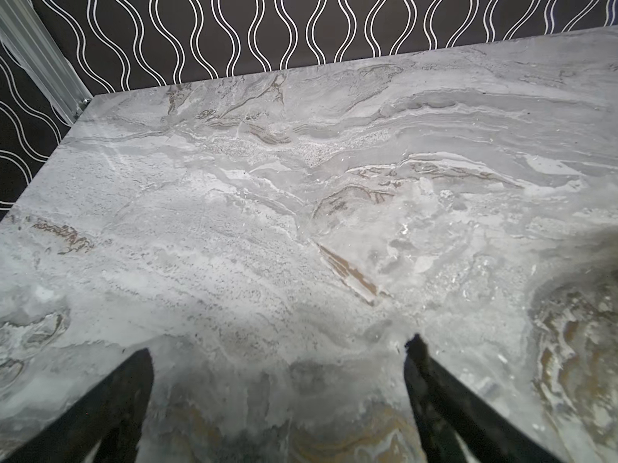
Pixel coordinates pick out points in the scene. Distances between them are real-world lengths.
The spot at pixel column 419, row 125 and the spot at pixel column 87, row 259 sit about 0.32m from each other.
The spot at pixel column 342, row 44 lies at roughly 0.38m from the camera.
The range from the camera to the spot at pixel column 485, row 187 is 0.21m.
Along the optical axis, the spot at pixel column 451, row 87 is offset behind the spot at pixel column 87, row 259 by 0.11m.
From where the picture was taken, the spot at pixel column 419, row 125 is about 0.26m away.
